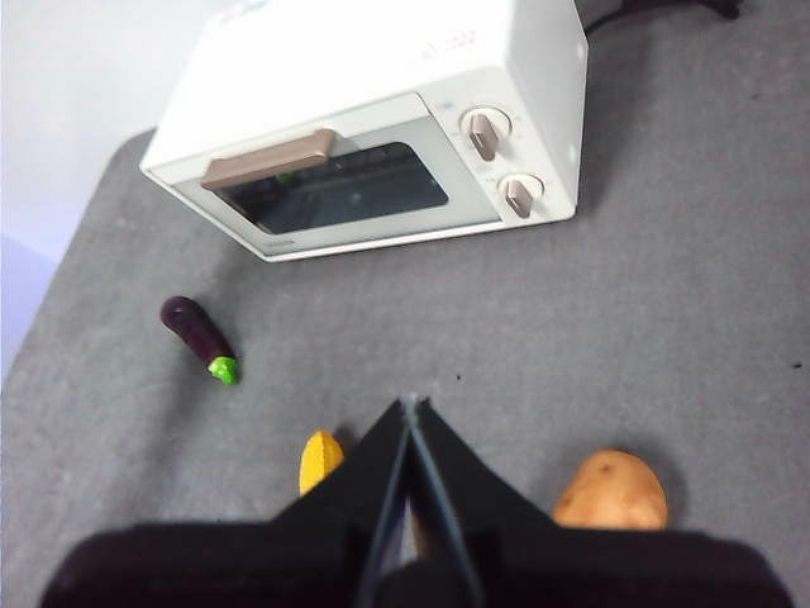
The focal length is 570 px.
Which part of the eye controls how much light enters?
The iris

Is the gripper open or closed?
Closed

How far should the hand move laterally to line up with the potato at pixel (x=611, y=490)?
Right by 12 cm

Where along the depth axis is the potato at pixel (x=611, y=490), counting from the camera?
35 cm

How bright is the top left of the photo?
Very bright, washed out

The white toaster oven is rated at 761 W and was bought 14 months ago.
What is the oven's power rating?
The toaster oven is rated at 761 W.

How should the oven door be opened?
Pull gently on its handle

